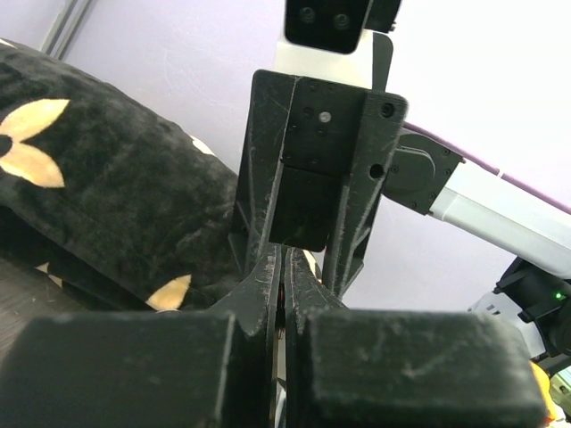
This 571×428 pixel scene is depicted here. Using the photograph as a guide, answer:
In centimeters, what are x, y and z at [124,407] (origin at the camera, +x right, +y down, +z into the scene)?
(-1.4, 1.6, 2.9)

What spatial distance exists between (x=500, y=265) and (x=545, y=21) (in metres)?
0.425

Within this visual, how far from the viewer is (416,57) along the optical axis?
1.971ft

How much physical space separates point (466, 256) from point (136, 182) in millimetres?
601

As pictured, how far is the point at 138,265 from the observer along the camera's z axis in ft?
1.248

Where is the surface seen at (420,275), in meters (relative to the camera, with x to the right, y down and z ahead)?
(0.269, 0.119, 0.695)

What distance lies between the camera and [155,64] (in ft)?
2.236

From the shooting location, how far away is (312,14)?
17.5cm

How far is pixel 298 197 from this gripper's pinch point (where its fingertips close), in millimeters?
66

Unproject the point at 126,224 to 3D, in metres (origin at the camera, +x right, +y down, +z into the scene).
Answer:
(-0.175, 0.010, 0.383)

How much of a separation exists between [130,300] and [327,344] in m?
0.419

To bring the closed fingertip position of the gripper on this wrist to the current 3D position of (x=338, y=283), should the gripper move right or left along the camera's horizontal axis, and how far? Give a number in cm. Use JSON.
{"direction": "right", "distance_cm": 2.5}

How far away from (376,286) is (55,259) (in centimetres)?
55.8

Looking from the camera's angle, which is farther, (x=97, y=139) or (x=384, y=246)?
(x=384, y=246)

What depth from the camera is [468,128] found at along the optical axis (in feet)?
2.012

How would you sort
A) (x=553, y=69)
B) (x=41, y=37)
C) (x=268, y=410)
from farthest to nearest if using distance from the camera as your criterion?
(x=41, y=37)
(x=553, y=69)
(x=268, y=410)

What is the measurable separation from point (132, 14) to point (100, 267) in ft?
1.771

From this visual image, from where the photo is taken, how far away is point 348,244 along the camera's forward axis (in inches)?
6.28

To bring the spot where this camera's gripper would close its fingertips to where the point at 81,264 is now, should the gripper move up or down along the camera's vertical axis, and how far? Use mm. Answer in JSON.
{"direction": "down", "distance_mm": 37}

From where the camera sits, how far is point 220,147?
2.289ft

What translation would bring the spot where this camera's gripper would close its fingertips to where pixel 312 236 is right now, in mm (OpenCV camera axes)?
(19, -4, 68)

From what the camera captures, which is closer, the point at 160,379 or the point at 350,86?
the point at 160,379

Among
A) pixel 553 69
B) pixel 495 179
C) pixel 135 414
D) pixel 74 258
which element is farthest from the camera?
pixel 553 69

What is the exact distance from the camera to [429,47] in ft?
1.952

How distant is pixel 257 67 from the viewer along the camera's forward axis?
657 mm

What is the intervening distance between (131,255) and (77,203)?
7.9 centimetres
